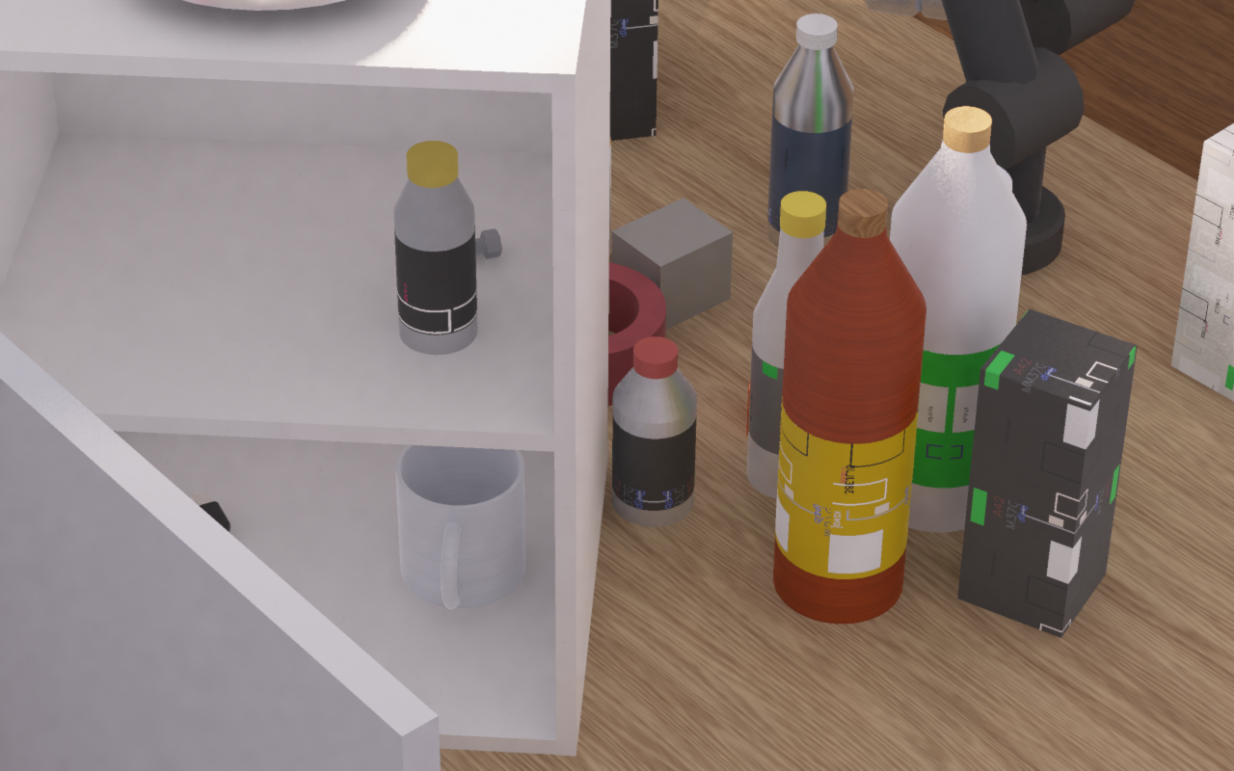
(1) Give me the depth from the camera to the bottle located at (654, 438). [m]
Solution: 2.12 metres
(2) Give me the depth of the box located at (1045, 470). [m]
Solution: 2.01 metres
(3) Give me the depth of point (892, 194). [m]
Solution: 2.48 metres
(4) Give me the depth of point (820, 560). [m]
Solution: 2.06 metres
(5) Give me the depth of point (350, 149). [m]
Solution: 2.06 metres
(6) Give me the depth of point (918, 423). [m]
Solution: 2.11 metres
